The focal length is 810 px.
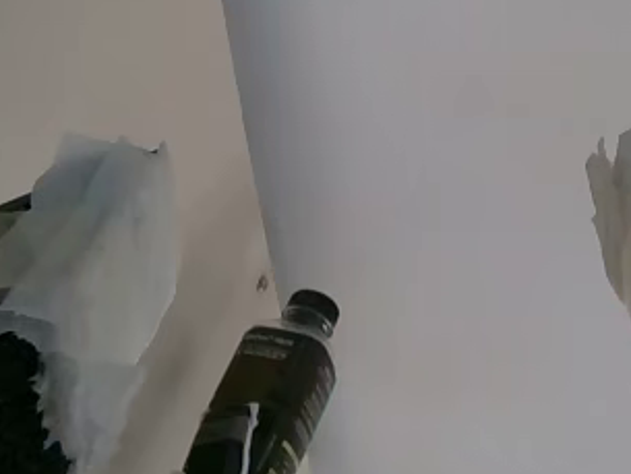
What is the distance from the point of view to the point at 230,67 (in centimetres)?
55.4

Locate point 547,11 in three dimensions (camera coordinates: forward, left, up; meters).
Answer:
(0.464, -0.140, 0.136)

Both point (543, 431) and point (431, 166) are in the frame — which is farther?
point (543, 431)

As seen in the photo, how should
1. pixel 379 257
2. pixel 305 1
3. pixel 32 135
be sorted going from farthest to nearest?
pixel 379 257, pixel 305 1, pixel 32 135

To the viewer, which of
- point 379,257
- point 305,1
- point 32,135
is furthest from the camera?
point 379,257

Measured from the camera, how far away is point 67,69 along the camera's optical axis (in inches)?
16.11

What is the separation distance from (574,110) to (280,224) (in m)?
0.295

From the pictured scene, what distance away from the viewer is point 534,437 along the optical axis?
29.49 inches

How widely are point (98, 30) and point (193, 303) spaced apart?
0.238 meters

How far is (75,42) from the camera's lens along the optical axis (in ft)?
1.340

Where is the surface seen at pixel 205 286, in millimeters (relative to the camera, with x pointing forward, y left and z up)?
(613, 77, -34)

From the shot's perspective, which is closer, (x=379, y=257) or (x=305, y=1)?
(x=305, y=1)

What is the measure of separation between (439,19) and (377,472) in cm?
57.1

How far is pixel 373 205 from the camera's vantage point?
25.60 inches

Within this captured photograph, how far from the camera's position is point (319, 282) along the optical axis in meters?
0.737

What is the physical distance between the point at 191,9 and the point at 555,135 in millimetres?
247

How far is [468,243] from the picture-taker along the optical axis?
0.625m

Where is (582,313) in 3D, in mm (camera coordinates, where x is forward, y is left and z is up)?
(621, -209, -61)

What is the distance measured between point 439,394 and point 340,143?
28.0 cm

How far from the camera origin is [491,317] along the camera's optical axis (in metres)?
0.671

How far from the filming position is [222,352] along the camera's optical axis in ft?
2.196

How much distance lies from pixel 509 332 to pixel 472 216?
12.6 cm
